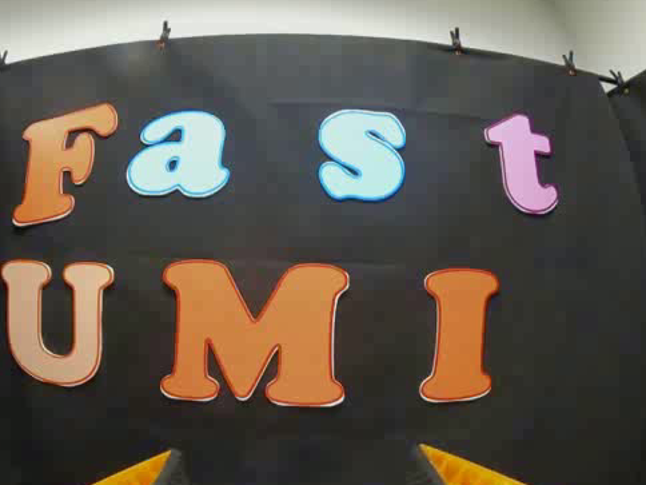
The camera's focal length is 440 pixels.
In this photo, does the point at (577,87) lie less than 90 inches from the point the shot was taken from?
Yes.
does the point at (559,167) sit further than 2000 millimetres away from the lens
No.
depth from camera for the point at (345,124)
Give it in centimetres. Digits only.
90.0
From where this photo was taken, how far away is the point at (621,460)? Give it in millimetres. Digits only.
699
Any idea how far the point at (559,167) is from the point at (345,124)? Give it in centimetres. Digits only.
52.2
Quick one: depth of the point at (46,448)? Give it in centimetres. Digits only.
68.7
